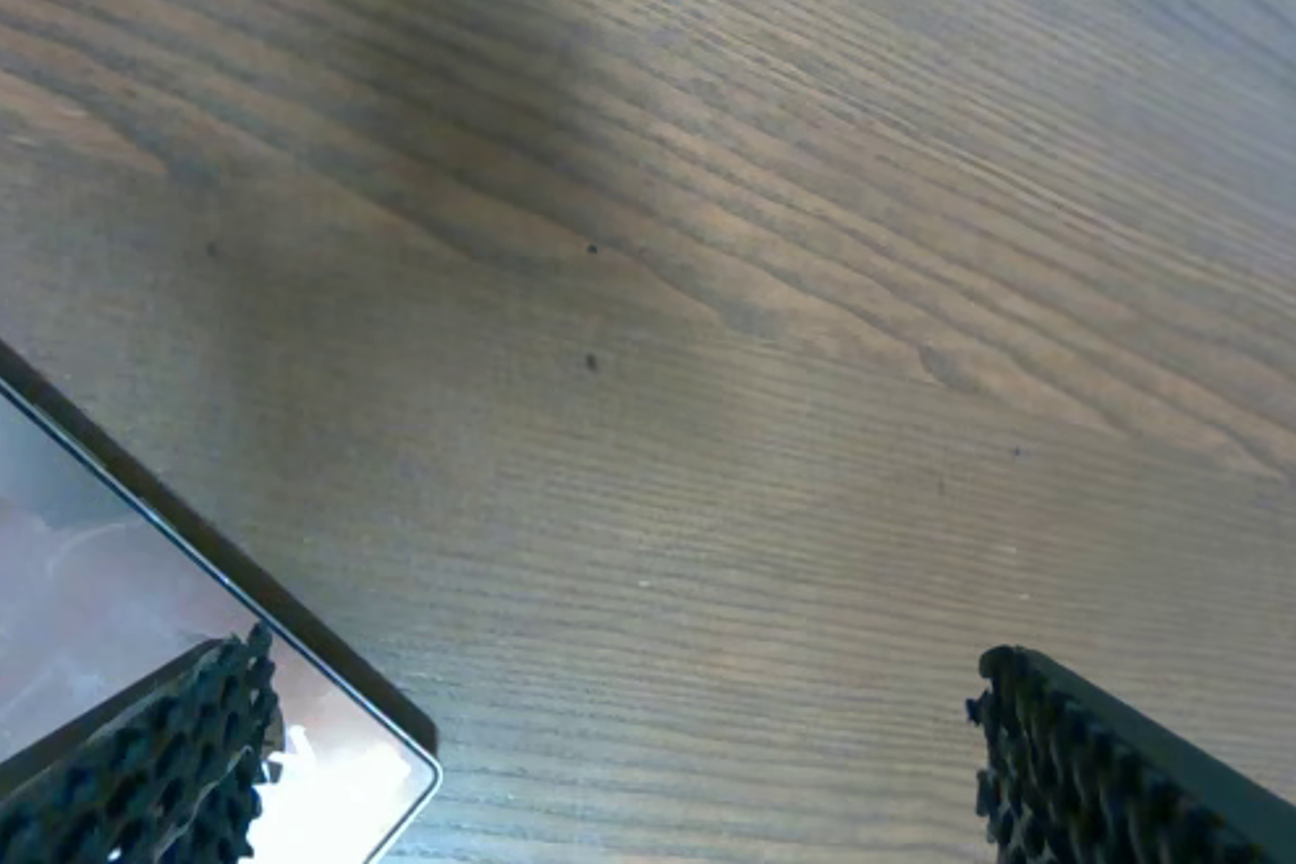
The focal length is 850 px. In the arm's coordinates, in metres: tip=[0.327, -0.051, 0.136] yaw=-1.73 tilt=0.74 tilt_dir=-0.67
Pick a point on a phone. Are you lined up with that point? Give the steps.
Phone: at (6, 587)
Going straight down, the gripper lands at: (418, 603)
Error right in the image ~ -0.091 m
Error up in the image ~ 0.005 m
Image right, in the arm's axes = (cos(yaw), sin(yaw)) = (cos(-1.73), sin(-1.73)) = (-0.159, -0.987)
Image up, in the arm's axes = (-sin(yaw), cos(yaw)) = (0.987, -0.159)
Move = error right * image right + error up * image up = -0.091 * (-0.159, -0.987) + 0.005 * (0.987, -0.159) = (0.019, 0.089) m
Target = tip + move = (0.327, -0.051) + (0.019, 0.089) = (0.346, 0.038) m
Length of the move = sqrt(0.019**2 + 0.089**2) = 0.091 m
Lined up (within 0.02 m)? 0.091 >= 0.02, so no
